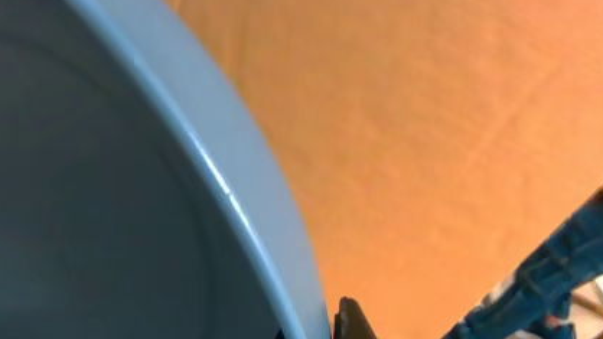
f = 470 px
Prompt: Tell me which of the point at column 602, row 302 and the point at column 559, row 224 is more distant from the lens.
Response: The point at column 602, row 302

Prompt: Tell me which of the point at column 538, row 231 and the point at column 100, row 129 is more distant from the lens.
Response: The point at column 538, row 231

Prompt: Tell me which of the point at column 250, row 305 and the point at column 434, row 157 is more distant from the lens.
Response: The point at column 434, row 157

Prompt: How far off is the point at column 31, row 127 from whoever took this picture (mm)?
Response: 113 millimetres

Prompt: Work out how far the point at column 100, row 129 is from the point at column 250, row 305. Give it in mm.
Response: 54 millimetres

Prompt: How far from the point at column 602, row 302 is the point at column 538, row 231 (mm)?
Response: 2002 millimetres

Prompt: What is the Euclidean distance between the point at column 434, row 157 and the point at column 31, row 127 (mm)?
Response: 357 millimetres

